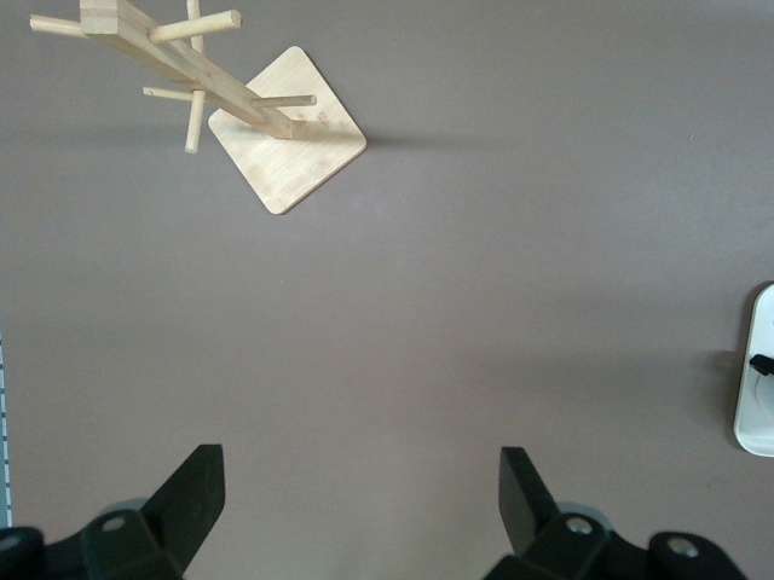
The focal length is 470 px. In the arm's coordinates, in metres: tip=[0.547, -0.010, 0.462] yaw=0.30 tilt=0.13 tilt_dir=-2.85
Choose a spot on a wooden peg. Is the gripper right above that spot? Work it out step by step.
Wooden peg: at (39, 23)
Where the gripper would land: (430, 310)
Error right in the picture ≈ -0.238 m
Error up in the picture ≈ 0.235 m
Picture right, in the arm's axes = (cos(yaw), sin(yaw)) = (cos(0.30), sin(0.30)) = (0.955, 0.296)
Picture up, in the arm's axes = (-sin(yaw), cos(yaw)) = (-0.296, 0.955)
Move = error right · picture right + error up · picture up = -0.238 · (0.955, 0.296) + 0.235 · (-0.296, 0.955) = (-0.297, 0.154) m
Target = tip + move = (0.547, -0.010) + (-0.297, 0.154) = (0.250, 0.144) m
Length of the move = √((-0.297)² + 0.154²) = 0.335 m
Lined up (within 0.02 m)? 0.335 ≥ 0.02, so no
